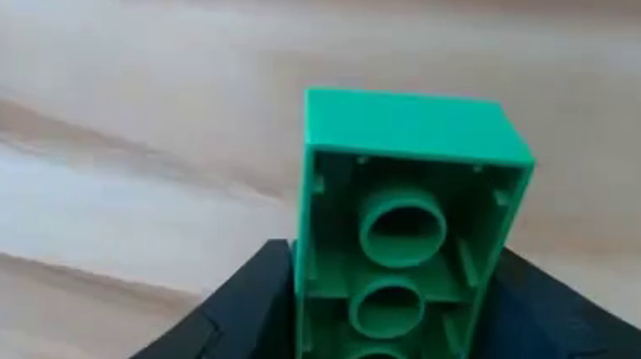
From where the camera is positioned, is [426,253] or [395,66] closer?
[426,253]

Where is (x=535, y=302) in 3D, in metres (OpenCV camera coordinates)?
(0.029, 0.017, 0.076)

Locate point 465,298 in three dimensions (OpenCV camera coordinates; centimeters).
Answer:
(2.3, 1.9, 8.7)

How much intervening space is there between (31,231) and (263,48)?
98mm

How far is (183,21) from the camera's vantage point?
0.124m

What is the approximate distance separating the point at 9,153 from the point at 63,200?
20mm

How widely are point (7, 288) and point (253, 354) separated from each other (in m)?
0.149

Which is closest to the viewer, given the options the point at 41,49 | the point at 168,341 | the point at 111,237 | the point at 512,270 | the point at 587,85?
the point at 168,341

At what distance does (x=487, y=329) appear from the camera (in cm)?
8.3

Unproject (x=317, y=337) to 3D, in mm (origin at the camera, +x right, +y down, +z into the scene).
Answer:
(0, 27, 96)

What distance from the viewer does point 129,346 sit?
179mm

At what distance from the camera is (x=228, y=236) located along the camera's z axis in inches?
5.85

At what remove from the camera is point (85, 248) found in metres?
0.164

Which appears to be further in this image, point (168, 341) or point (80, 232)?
point (80, 232)

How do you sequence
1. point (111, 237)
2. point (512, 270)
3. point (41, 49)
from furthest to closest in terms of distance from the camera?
1. point (111, 237)
2. point (41, 49)
3. point (512, 270)

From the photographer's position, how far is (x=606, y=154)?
0.374 feet

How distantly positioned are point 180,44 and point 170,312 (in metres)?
0.083

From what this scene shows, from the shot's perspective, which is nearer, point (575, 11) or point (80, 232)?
point (575, 11)

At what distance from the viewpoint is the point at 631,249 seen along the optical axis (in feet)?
0.400

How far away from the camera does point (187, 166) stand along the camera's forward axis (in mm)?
142

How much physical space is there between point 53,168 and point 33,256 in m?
0.036

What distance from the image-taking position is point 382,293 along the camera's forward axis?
0.297ft
